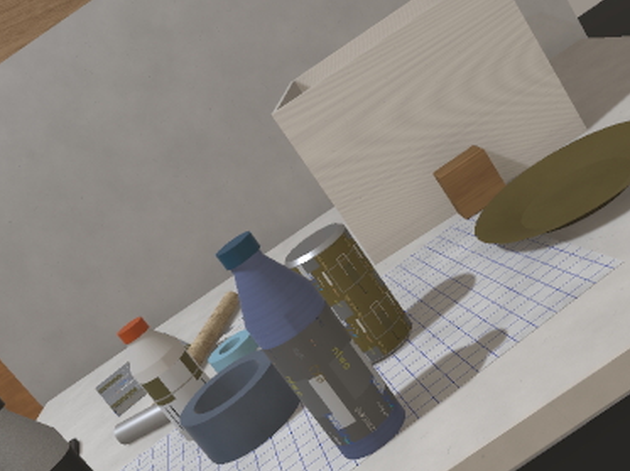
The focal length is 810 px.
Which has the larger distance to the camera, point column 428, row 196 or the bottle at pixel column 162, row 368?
point column 428, row 196
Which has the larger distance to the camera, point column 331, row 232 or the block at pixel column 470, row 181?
the block at pixel column 470, row 181
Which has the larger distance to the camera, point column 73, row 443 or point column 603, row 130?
point column 73, row 443
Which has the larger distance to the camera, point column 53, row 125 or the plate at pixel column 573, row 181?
point column 53, row 125
